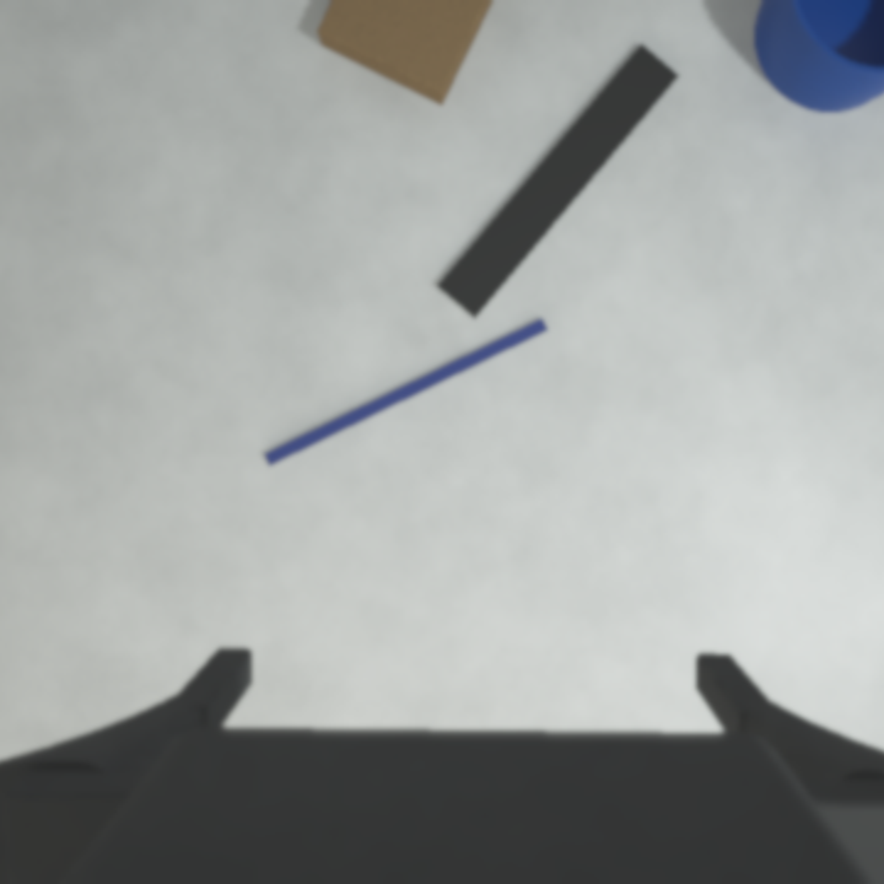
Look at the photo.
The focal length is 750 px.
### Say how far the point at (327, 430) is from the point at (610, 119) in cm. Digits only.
28

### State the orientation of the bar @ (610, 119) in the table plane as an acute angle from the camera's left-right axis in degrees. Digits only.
50

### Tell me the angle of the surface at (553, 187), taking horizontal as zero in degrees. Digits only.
0

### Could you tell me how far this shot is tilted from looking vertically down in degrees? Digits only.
1

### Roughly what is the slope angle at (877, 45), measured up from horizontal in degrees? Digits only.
0

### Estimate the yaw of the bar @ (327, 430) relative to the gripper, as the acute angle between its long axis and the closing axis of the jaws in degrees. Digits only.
27

